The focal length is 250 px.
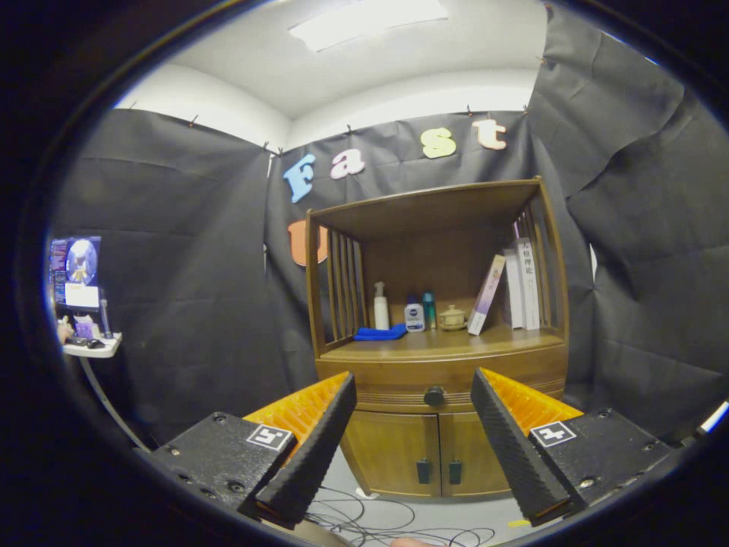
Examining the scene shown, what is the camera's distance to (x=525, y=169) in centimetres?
103.2

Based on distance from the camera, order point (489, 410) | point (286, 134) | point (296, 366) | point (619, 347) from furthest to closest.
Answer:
point (286, 134), point (296, 366), point (619, 347), point (489, 410)

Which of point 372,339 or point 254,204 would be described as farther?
point 254,204

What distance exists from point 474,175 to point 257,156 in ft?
4.72

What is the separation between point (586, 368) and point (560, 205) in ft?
3.08

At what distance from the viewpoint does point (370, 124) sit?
151.7 cm

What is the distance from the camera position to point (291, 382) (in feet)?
4.08

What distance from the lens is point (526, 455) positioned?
0.157ft

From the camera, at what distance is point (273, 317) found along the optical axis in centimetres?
132.4

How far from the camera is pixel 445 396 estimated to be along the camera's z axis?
406mm

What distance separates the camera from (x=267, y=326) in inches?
49.76

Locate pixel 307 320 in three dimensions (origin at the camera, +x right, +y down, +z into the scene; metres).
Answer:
(-0.308, 0.275, 1.269)

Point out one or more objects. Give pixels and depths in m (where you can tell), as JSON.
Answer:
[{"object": "small jar", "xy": [415, 315], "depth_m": 0.757}, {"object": "wooden cabinet", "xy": [445, 357], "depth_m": 0.432}, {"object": "screen", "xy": [77, 272]}, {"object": "white pump bottle", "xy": [380, 307], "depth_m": 0.798}, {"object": "dark round knob", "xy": [434, 396], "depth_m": 0.382}, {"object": "little lidded pot", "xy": [452, 317], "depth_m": 0.679}]

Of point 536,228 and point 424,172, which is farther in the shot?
point 424,172

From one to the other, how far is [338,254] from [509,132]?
4.447ft

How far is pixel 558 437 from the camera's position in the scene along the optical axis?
0.157ft

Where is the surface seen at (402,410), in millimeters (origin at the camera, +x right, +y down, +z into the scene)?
(63, 320, 431)

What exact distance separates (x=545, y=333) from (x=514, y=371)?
0.15 m
